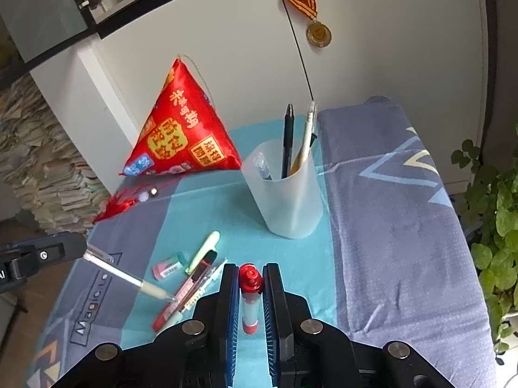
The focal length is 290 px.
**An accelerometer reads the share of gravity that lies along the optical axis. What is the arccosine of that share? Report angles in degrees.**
50 degrees

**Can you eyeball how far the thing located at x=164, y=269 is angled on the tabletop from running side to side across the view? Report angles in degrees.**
29 degrees

